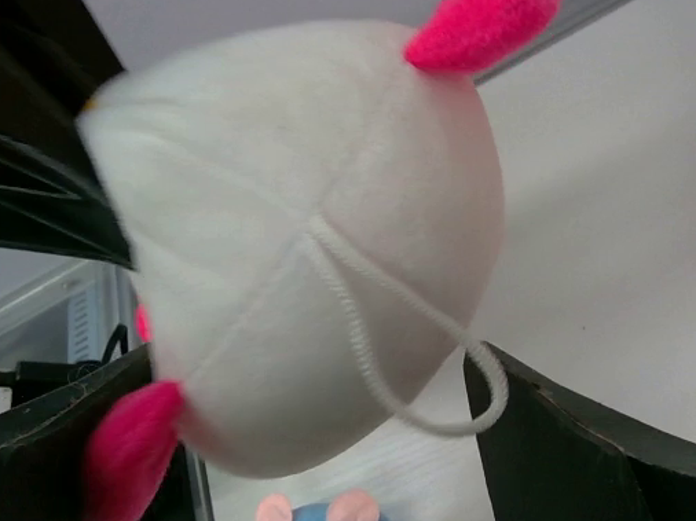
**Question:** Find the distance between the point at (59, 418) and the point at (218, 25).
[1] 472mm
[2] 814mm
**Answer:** [1] 472mm

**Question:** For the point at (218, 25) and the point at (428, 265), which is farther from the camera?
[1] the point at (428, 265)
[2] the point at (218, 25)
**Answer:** [2] the point at (218, 25)

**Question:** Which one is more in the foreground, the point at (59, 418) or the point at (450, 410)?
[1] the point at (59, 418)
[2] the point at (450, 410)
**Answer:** [1] the point at (59, 418)

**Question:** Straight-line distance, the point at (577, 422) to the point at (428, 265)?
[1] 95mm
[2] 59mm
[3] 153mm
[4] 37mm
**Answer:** [4] 37mm

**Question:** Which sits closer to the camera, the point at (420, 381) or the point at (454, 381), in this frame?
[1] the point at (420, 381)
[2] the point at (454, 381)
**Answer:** [1] the point at (420, 381)

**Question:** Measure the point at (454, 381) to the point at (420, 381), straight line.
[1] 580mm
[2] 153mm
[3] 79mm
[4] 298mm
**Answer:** [4] 298mm

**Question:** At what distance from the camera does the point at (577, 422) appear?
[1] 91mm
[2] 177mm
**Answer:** [1] 91mm

